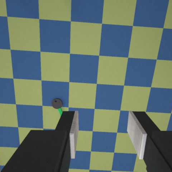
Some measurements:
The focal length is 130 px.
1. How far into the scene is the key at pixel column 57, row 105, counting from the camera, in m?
0.226 metres
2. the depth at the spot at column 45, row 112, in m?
0.234 metres
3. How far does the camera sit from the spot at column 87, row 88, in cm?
22.0 centimetres
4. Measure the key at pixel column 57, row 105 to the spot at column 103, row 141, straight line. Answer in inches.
4.6 inches
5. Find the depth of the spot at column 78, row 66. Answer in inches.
8.3 inches
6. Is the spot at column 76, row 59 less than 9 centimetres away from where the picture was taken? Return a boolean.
false
